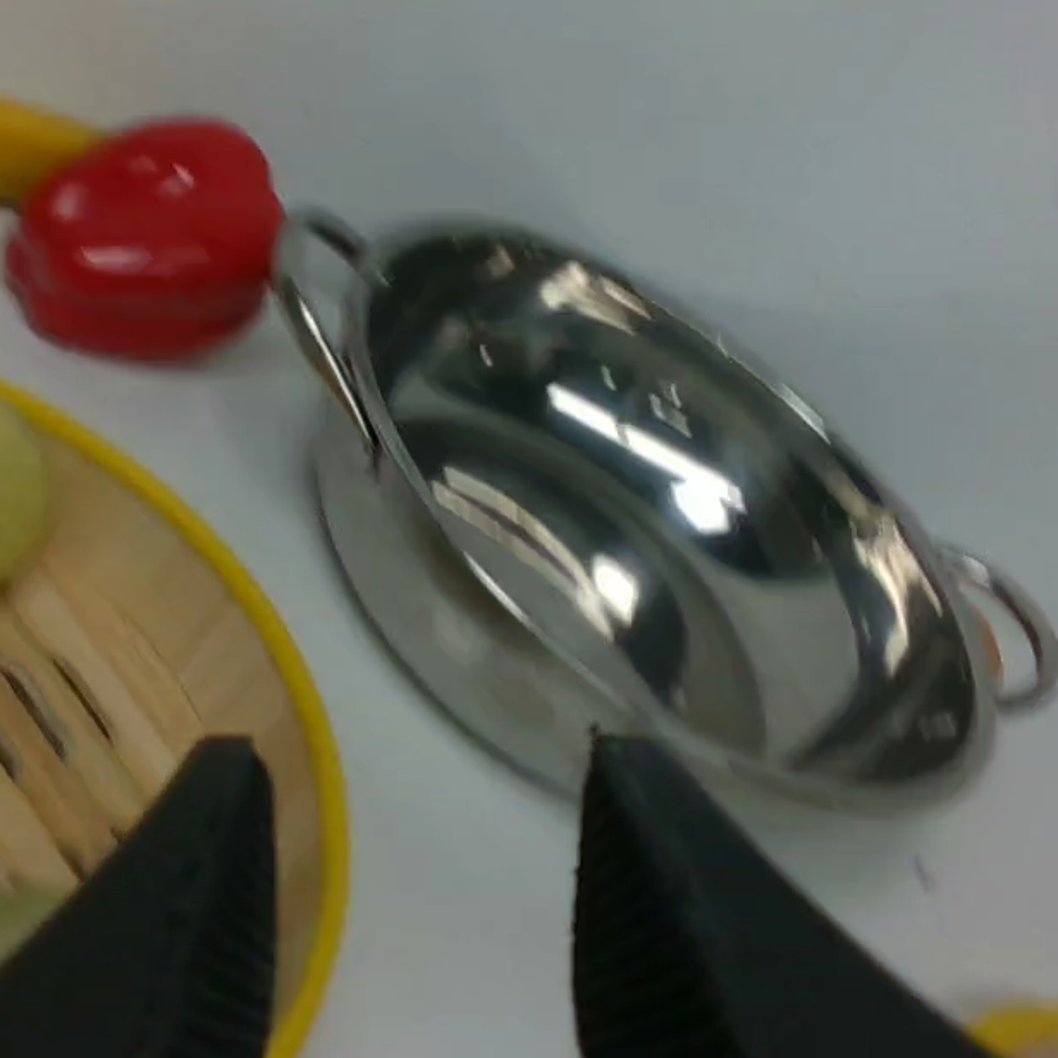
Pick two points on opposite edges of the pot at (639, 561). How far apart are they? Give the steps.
Real span ≈ 25.4 cm
Edges: (277, 256), (911, 804)
Apparent span = √((911 - 277)² + (804 - 256)²) = 838 px
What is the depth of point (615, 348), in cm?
62.2
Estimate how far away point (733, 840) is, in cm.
9.7
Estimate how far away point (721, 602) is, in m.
0.601
